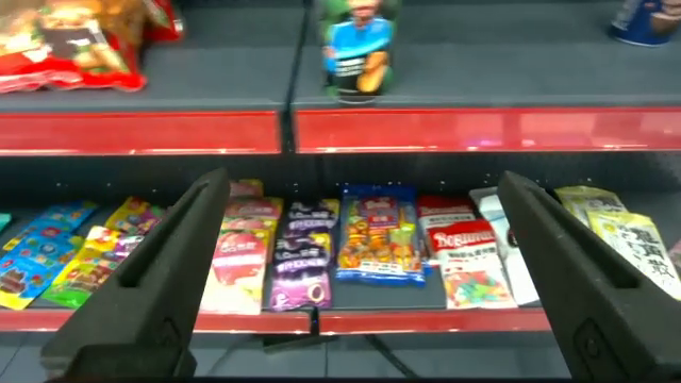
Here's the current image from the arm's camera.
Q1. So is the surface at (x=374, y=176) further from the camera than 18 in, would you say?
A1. yes

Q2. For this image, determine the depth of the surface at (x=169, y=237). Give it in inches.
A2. 3.7 in

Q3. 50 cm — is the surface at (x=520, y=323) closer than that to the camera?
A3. no

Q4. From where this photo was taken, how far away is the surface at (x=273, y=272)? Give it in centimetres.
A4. 65.2 cm

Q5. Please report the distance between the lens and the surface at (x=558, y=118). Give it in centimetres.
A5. 32.1 cm

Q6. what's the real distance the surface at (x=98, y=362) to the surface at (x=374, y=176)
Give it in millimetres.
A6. 728 mm

